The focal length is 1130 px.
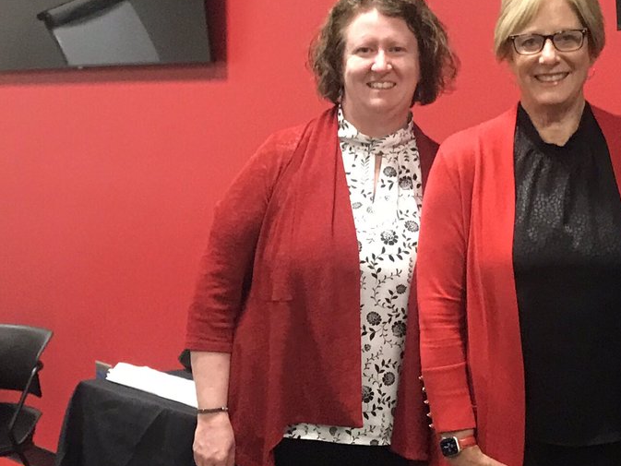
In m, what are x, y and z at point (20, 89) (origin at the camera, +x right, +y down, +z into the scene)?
(-1.19, -0.59, 4.81)

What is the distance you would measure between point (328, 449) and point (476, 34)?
136cm

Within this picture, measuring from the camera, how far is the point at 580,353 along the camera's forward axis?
1.70 m

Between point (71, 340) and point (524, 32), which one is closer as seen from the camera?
point (524, 32)

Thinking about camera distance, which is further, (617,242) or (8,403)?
(8,403)

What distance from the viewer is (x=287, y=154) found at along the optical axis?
203cm

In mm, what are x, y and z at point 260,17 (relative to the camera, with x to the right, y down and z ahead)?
(-153, -676, 3593)

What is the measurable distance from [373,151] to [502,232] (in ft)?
1.19

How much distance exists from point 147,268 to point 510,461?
2.65 m

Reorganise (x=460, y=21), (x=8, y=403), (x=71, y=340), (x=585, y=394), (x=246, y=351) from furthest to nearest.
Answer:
(x=71, y=340) > (x=8, y=403) > (x=460, y=21) > (x=246, y=351) > (x=585, y=394)

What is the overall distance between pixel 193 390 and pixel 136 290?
142 centimetres

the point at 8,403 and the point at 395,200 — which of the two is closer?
the point at 395,200

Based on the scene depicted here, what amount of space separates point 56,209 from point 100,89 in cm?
62

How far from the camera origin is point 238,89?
146 inches

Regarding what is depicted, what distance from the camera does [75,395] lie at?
3095 millimetres

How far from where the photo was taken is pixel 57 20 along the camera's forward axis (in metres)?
4.41

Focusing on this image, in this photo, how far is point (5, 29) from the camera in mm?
4701

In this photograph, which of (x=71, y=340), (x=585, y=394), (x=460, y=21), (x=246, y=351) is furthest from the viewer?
(x=71, y=340)

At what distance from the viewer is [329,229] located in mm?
1937

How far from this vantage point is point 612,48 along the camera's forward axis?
2.58m

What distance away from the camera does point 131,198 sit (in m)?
4.24

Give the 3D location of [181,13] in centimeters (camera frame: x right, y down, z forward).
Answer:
(-42, -72, 377)

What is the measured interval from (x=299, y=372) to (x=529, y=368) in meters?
0.43
